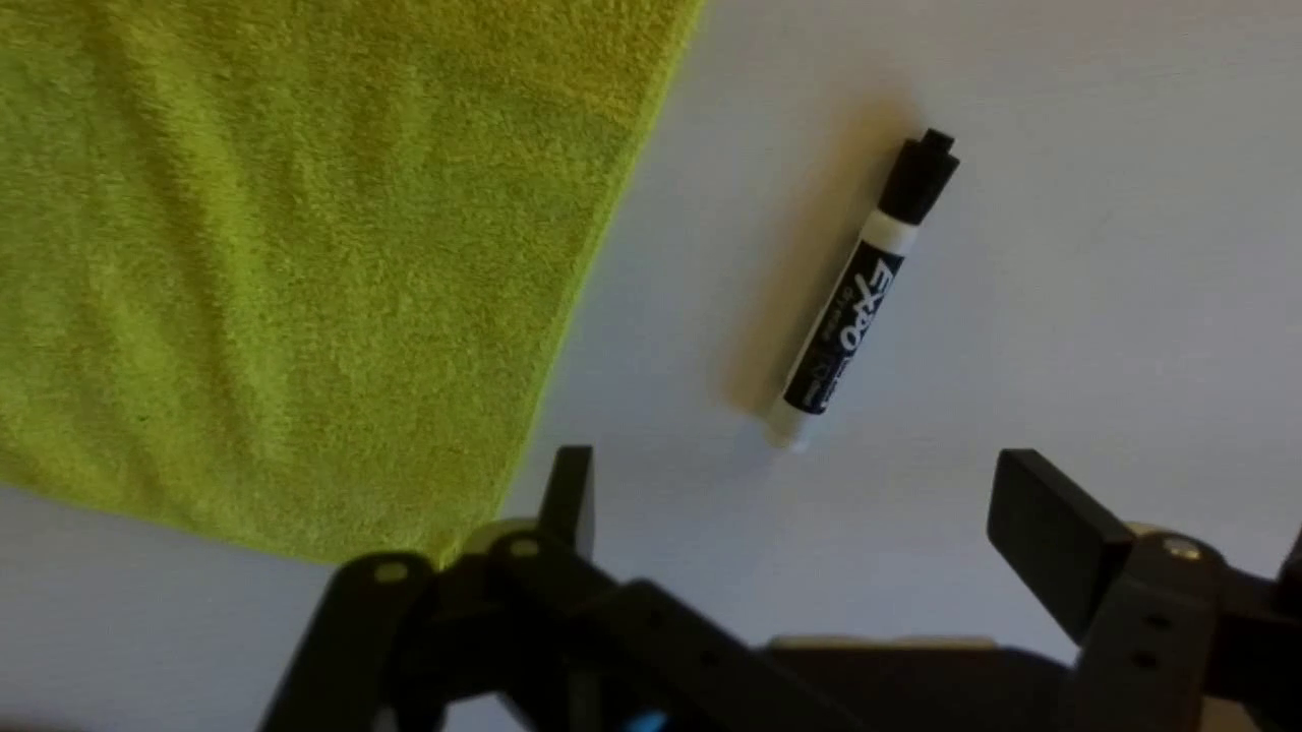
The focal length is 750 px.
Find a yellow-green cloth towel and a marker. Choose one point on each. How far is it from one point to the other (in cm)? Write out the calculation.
Yellow-green cloth towel: pixel (313, 176), depth ≈ 23.6 cm
Marker: pixel (924, 164), depth ≈ 23.3 cm
Gap across the image ≈ 19.2 cm
Depth gap = 23.6 - 23.3 = 0.3 cm
Total distance = √(gap across the image² + depth gap²) = √(19.2² + 0.3²) = 19.2 cm
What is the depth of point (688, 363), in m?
0.280
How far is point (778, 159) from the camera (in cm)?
24.4
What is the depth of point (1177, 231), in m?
0.264
